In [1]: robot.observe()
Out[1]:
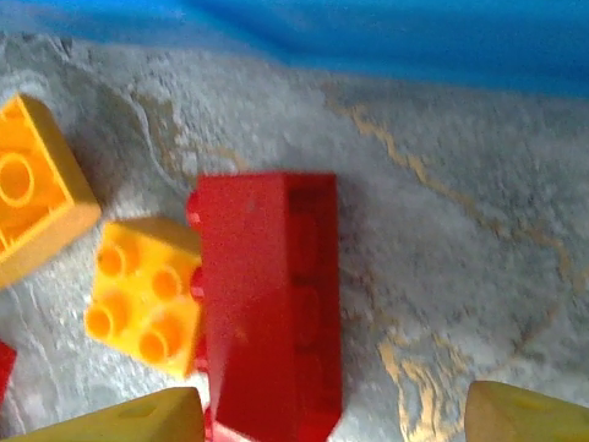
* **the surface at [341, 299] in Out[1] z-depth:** 120mm
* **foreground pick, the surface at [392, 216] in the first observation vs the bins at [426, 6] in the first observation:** the bins at [426, 6] in the first observation
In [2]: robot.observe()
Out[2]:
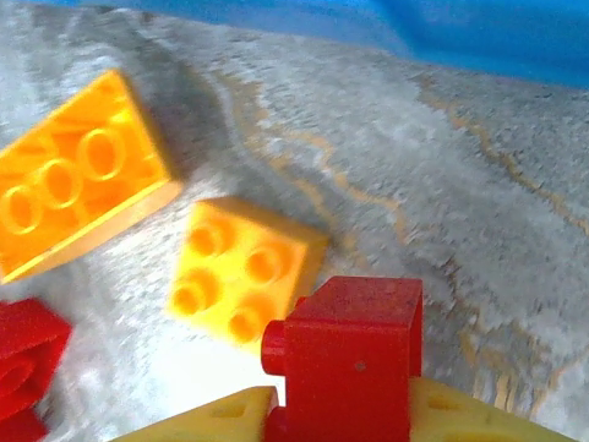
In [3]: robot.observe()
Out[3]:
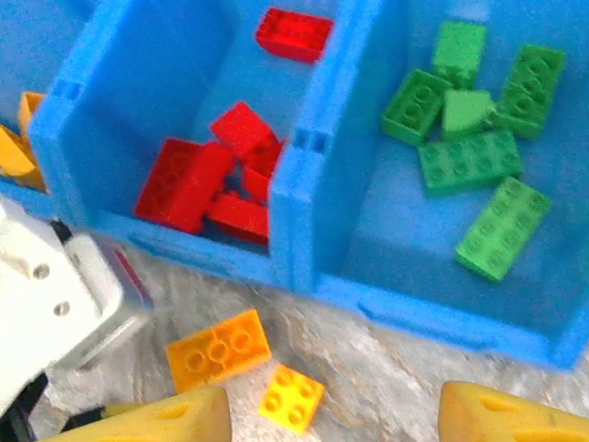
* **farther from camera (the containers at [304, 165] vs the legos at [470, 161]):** the legos
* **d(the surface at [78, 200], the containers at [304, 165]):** 153mm
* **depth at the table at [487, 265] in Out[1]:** 106mm
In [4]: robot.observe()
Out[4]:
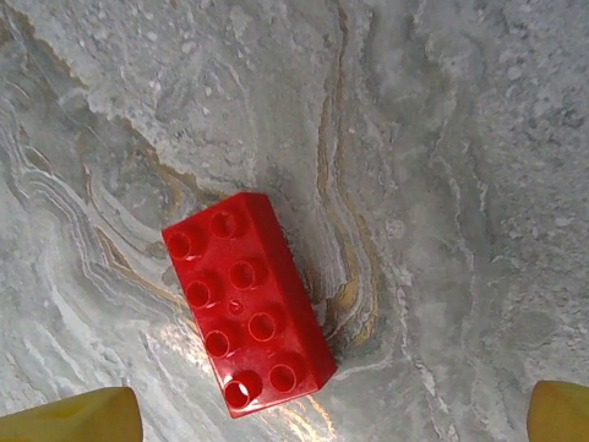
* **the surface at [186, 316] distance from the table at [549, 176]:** 129mm
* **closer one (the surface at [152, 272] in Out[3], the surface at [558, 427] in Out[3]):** the surface at [558, 427] in Out[3]
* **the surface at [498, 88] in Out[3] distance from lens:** 339mm
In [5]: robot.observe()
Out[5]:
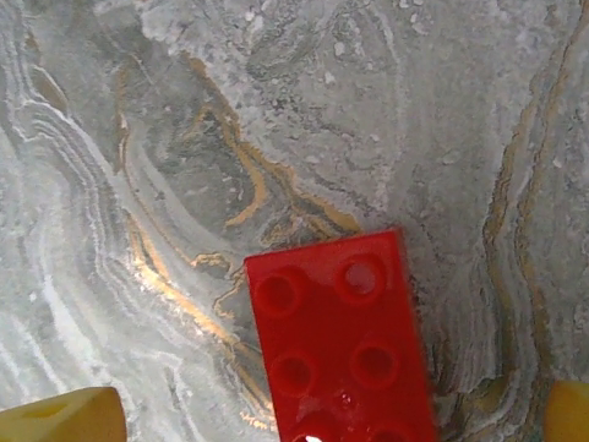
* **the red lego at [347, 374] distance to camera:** 93mm
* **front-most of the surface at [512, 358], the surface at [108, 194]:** the surface at [512, 358]
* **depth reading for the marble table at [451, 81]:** 103mm
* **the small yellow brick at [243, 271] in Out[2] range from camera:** 116mm
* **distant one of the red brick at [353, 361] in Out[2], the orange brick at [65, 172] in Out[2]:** the orange brick
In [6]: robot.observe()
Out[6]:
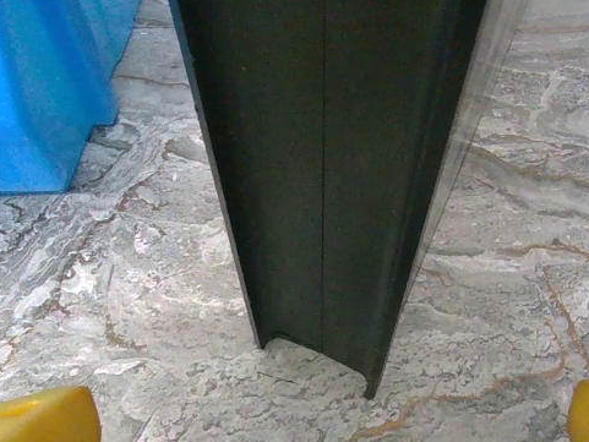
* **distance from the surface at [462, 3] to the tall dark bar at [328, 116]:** 28mm
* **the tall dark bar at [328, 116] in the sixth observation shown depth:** 77mm
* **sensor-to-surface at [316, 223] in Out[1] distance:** 105mm
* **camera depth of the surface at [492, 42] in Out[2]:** 77mm
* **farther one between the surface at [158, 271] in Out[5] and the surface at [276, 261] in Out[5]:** the surface at [158, 271] in Out[5]
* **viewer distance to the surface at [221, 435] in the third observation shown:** 88mm
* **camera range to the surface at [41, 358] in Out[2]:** 164mm
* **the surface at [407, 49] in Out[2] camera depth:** 87mm
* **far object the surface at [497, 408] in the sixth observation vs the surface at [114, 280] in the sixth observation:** the surface at [114, 280] in the sixth observation
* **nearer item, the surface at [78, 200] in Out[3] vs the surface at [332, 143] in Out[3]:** the surface at [332, 143] in Out[3]
